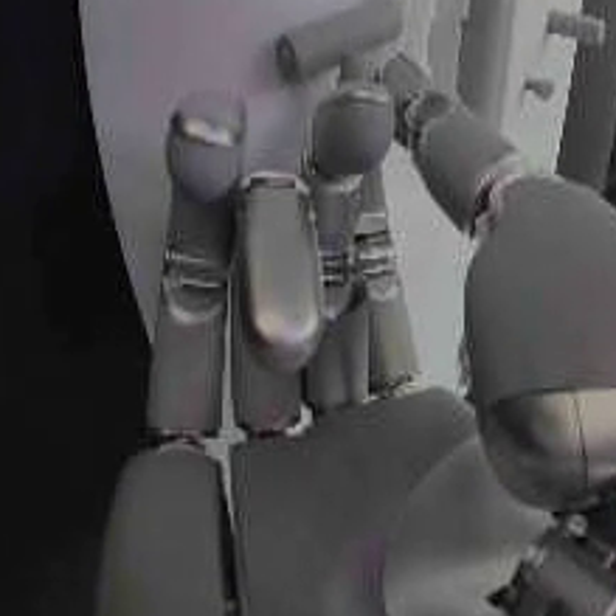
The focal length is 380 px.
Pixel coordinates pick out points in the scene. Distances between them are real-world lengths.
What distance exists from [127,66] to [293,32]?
0.173 feet

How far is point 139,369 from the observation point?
0.144m

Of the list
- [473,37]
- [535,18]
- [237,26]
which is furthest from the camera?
[535,18]

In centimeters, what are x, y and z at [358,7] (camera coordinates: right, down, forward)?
(1.4, -8.4, 11.4)

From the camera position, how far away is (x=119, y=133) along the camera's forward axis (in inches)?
3.97

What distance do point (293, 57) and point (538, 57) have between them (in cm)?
20.7

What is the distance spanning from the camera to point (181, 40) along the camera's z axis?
0.319 feet

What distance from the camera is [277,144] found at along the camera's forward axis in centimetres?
12.9

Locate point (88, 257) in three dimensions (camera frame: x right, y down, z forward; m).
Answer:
(-0.072, -0.009, 0.117)

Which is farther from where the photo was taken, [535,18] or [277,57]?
[535,18]

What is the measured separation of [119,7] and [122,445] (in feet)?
0.428

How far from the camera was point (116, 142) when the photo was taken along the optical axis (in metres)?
0.102

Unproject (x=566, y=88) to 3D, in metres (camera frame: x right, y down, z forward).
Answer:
(0.236, -0.155, 0.262)

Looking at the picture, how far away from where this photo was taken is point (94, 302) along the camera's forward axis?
125 mm

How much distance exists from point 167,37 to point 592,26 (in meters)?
0.246

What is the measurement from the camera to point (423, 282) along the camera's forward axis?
220 mm

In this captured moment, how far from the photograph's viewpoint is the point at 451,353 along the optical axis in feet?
0.956

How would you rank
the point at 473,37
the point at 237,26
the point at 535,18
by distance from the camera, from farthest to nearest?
the point at 535,18
the point at 473,37
the point at 237,26

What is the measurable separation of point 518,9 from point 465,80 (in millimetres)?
81

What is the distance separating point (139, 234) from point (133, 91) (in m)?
0.036

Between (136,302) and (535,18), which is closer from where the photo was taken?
(136,302)

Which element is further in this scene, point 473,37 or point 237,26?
point 473,37

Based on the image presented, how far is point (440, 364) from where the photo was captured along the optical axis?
28.6 cm
